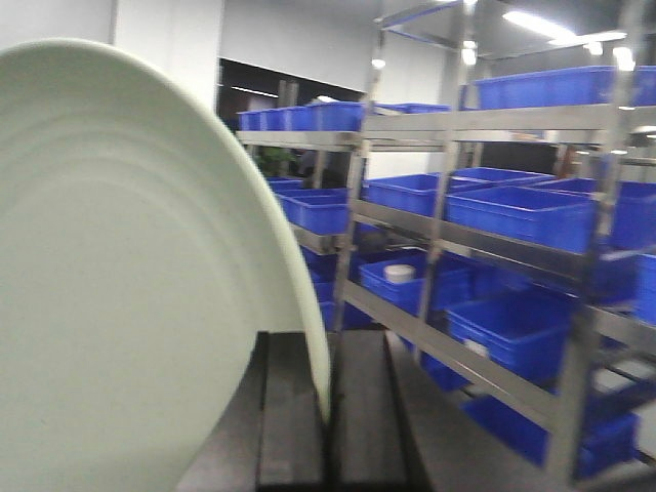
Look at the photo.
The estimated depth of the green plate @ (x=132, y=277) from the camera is 15.8 cm.
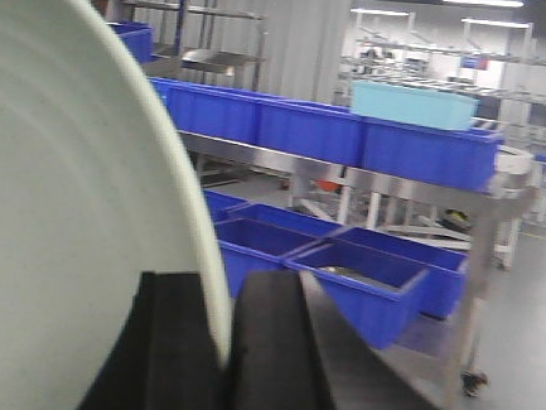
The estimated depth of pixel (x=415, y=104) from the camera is 181.2 cm.
